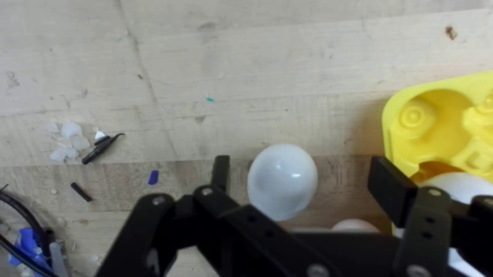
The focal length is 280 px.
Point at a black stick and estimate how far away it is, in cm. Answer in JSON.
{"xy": [81, 192], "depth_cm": 23.8}
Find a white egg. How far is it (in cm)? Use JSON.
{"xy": [283, 181], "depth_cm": 17.3}
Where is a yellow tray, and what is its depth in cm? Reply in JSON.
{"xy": [431, 112], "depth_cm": 18.5}
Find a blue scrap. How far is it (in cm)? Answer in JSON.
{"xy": [153, 177], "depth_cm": 22.7}
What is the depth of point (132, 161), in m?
0.224
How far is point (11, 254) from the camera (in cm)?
24.3
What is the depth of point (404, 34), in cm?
17.4
